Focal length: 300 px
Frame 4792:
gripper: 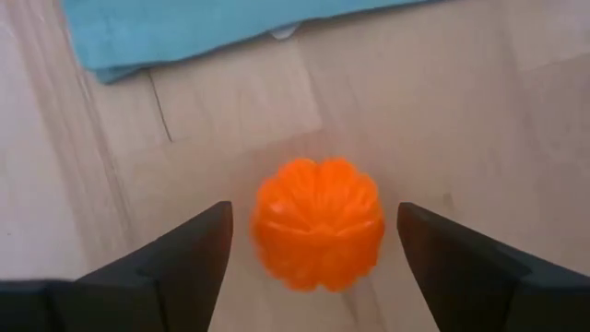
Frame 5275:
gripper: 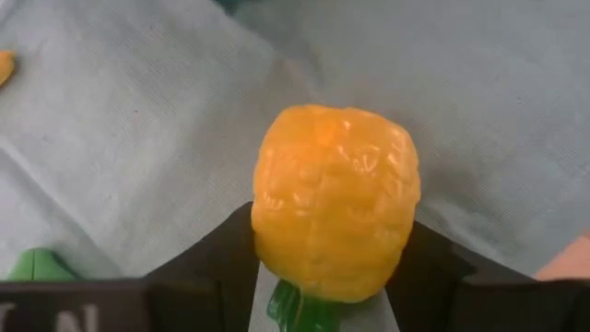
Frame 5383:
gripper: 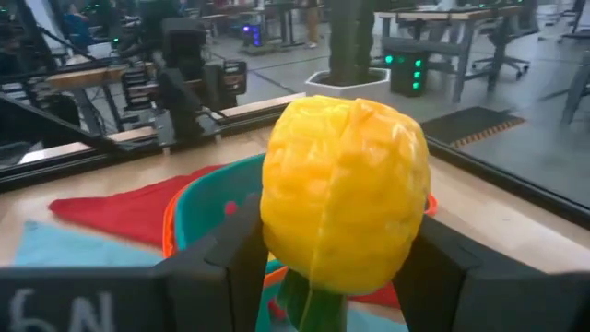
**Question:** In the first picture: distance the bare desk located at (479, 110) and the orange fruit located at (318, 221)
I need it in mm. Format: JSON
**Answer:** {"estimate_mm": 95}

